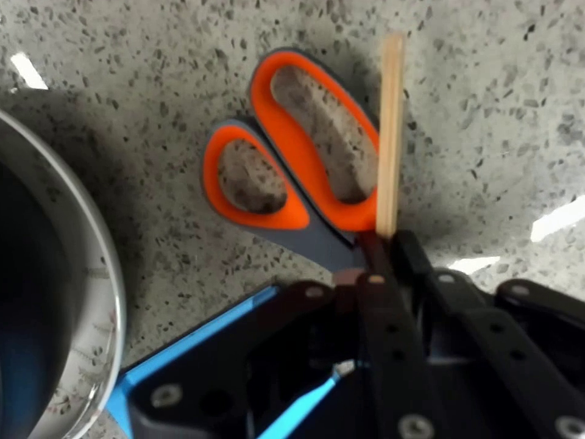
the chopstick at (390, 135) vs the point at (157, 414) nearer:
the point at (157, 414)
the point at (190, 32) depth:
180 mm
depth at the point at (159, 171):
197 mm
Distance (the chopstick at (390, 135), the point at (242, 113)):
65 mm
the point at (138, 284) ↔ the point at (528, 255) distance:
171 mm
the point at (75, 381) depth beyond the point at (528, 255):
51 mm
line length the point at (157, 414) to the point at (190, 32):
149 mm
